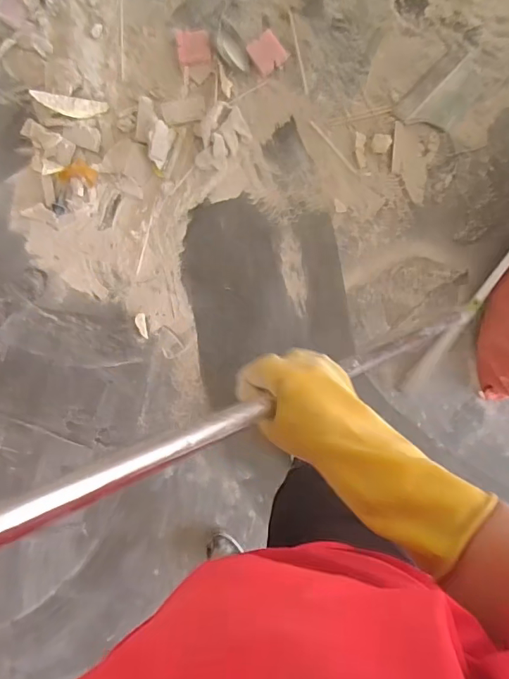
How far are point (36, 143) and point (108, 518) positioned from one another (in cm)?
92.1

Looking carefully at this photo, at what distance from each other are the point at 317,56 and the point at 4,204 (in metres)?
0.813

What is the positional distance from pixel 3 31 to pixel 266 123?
25.41 inches

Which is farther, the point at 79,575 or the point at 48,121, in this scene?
the point at 79,575

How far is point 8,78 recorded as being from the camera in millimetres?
1100

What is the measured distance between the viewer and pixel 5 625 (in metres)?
1.264

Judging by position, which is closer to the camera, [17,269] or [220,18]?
[220,18]

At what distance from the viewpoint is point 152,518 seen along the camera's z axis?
119.7 centimetres

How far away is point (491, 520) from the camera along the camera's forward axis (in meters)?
0.332

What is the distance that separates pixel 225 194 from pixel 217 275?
188 millimetres

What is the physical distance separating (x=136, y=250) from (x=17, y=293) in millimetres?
323

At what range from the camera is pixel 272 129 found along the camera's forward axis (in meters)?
1.091

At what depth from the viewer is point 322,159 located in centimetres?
108.8

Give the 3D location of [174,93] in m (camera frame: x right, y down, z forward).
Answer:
(-0.182, -0.565, 1.093)

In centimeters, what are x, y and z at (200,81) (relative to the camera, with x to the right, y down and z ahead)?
(-12.1, -58.6, 108.2)

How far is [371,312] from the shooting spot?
111.0cm

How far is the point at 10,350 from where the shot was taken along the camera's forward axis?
1201 millimetres

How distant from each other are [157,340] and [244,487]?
1.406 ft

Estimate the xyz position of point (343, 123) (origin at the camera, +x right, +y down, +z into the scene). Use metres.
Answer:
(0.199, -0.485, 1.070)

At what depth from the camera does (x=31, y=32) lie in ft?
3.547

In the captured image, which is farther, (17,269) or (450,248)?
(17,269)
